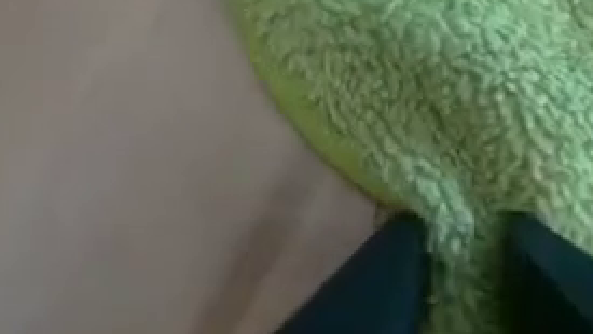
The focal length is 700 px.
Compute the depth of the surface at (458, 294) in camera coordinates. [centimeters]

9.8

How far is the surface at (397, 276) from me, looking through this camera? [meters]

0.081

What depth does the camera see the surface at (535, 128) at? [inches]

3.9

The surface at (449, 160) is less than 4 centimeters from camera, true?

no

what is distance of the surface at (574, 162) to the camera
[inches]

3.9

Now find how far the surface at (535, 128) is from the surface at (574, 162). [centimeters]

0.8

